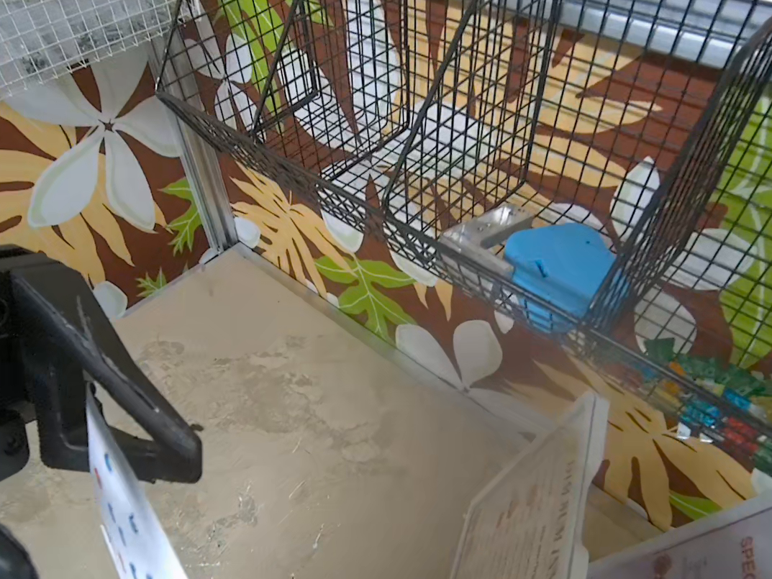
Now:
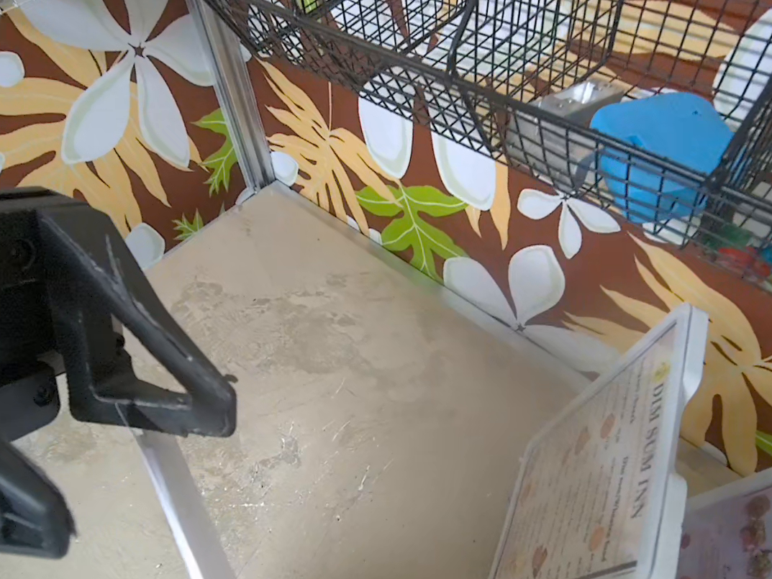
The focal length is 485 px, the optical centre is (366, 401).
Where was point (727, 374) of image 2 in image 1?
[640, 440]
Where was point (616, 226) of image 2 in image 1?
hidden
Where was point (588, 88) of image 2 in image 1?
[505, 212]
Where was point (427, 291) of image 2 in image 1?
[381, 354]
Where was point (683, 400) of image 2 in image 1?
[587, 479]
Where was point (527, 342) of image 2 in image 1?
[472, 404]
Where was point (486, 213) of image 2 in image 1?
[432, 289]
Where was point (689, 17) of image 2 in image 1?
[586, 153]
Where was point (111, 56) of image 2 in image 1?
[81, 131]
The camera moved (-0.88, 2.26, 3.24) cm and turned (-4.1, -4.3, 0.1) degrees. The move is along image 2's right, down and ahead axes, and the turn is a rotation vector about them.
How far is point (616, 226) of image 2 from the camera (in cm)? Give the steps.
Same point in image 1: hidden, so can't triangulate
Estimated depth ≈ 40.1 cm
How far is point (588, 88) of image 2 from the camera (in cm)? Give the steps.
Same point in image 1: (505, 212)
Lens distortion: small, but non-square pixels can throw off triangulation
Estimated depth ≈ 26.5 cm
